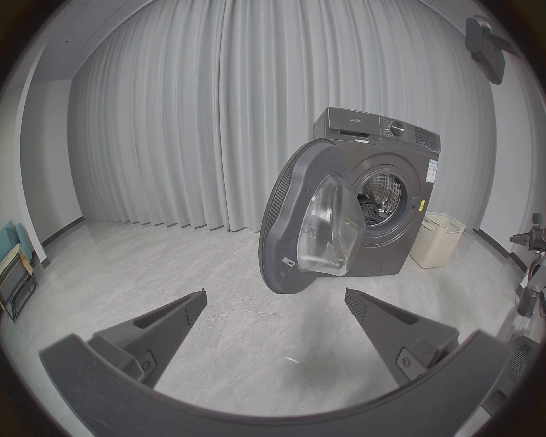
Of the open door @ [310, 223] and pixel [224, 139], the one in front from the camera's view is the open door @ [310, 223].
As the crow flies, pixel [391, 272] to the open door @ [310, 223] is 0.841 m.
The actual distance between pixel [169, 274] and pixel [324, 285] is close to 0.962 m.
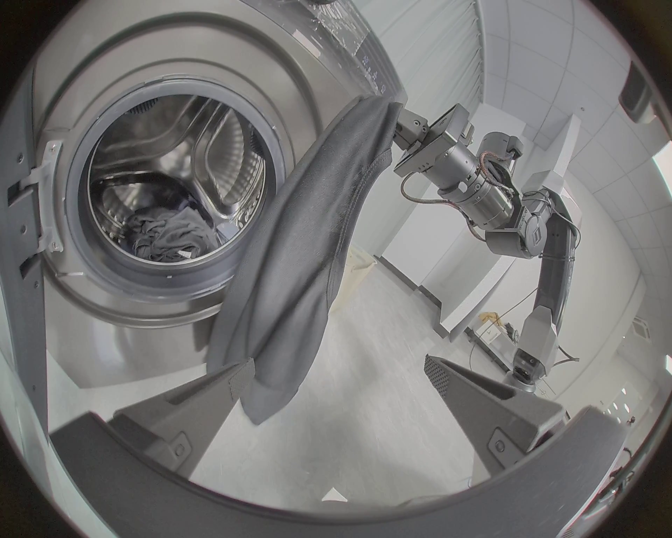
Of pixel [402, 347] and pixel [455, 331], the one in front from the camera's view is pixel [402, 347].
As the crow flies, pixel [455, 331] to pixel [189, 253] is 2.049 m.
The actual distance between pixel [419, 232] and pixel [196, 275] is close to 2.474 m.
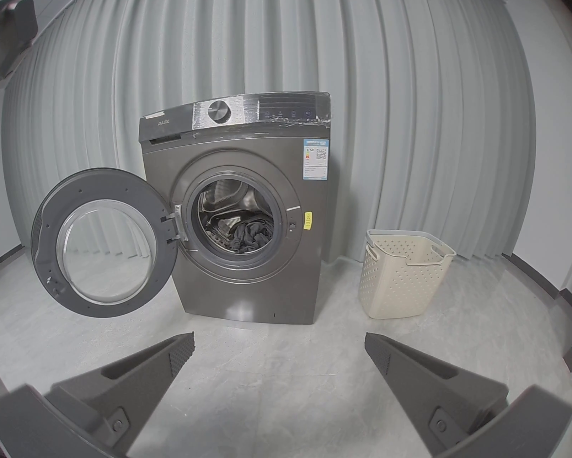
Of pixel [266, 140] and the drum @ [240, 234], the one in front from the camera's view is pixel [266, 140].
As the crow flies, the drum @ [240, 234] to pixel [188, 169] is 0.310 m.
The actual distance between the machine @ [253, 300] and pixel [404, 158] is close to 1.122 m.
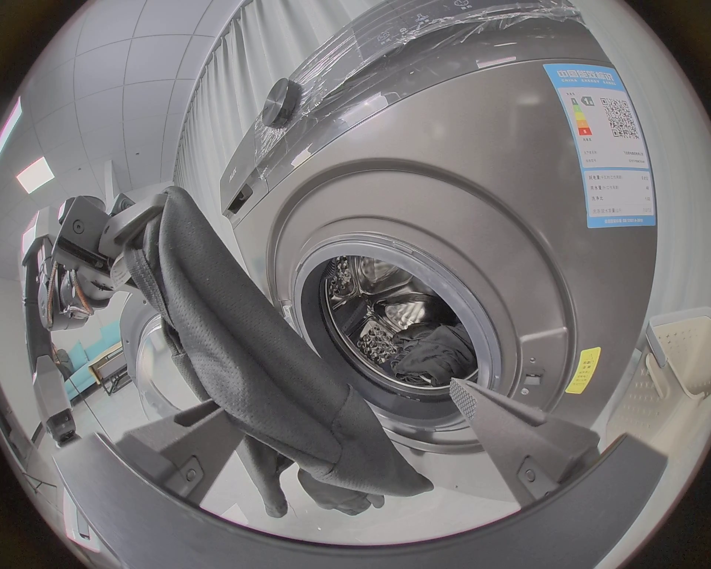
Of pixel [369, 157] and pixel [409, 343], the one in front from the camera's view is pixel [369, 157].
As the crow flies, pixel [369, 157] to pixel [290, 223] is 0.148 m.
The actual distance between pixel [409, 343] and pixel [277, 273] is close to 0.322 m.
